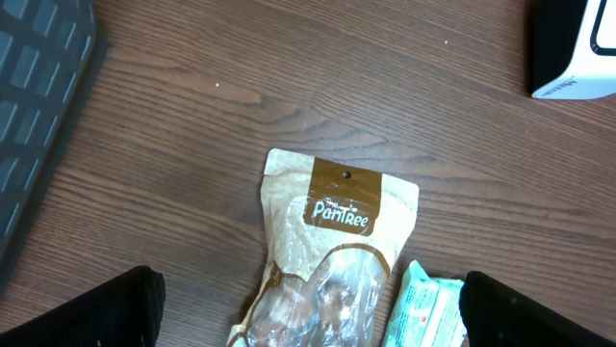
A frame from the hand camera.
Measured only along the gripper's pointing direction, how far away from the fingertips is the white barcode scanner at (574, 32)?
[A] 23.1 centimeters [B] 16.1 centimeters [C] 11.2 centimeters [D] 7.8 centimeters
A
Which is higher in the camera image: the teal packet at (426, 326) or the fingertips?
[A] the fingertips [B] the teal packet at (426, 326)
A
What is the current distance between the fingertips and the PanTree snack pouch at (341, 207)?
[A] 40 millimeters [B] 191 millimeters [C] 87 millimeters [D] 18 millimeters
B
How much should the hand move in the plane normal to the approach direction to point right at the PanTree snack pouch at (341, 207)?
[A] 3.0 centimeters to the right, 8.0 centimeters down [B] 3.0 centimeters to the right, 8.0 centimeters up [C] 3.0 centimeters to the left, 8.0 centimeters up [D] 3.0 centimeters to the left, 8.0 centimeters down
A
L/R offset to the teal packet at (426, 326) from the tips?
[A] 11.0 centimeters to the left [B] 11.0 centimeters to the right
B
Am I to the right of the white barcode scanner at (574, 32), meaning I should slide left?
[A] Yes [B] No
B
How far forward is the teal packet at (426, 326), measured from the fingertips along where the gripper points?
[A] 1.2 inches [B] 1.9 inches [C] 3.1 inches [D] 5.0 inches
D
